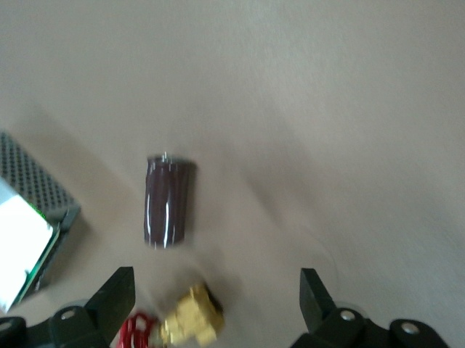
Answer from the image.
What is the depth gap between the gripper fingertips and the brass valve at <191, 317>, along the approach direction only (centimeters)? 3.4 cm or so.
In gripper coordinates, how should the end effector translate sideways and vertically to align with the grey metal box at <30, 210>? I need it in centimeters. The in-plane displacement from the gripper axis to the grey metal box at <30, 210> amounts to 14.6 cm left and 3.2 cm up.
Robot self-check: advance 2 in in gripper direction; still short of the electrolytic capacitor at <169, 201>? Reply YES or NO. NO
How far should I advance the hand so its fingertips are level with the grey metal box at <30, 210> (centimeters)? 5.1 cm forward.
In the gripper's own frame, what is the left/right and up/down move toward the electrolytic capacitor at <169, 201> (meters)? The alignment correction needed for the electrolytic capacitor at <169, 201> in the tool frame is 0.035 m left and 0.042 m up.
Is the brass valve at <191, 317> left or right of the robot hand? The brass valve at <191, 317>? left.
